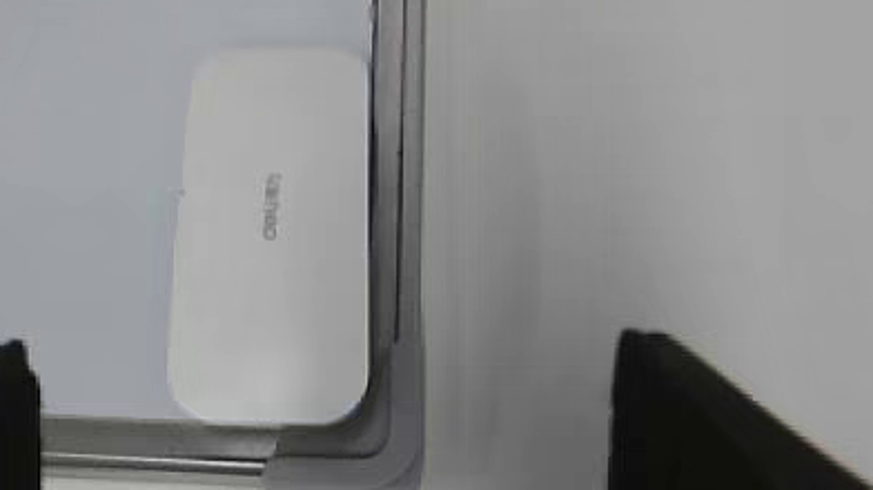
Input: How far does the TCP still need to travel forward to reach the level of the eraser near x=270, y=237?
Output: Around 20.0 centimeters forward.
Input: Is the eraser near x=270, y=237 to the gripper's left or to its right?
Output: Looks like left.
